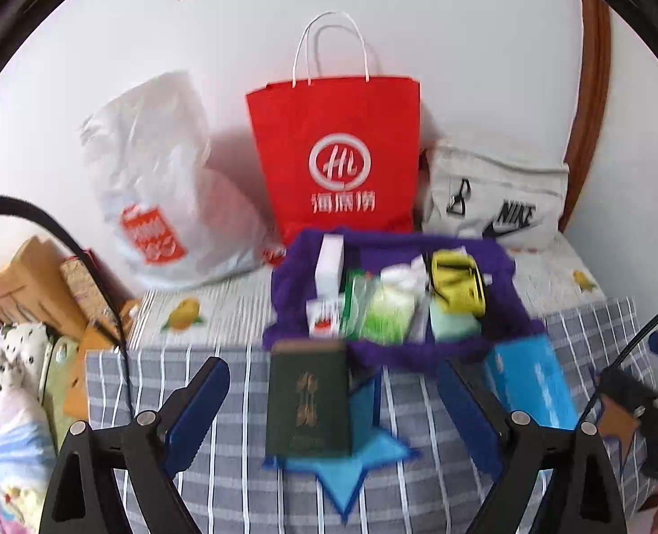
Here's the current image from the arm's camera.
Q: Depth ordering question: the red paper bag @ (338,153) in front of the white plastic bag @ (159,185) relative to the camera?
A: no
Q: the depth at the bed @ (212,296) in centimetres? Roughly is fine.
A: I'd say 41 cm.
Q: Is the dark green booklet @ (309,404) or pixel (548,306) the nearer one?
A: The dark green booklet @ (309,404) is nearer the lens.
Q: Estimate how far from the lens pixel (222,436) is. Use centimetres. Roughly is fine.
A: Looks like 25 cm.
